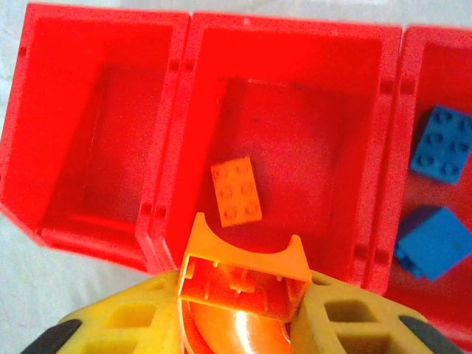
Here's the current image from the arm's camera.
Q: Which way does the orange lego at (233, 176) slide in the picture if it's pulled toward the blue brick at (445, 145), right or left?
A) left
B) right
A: B)
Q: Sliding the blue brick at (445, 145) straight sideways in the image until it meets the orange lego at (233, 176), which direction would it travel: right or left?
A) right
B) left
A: B)
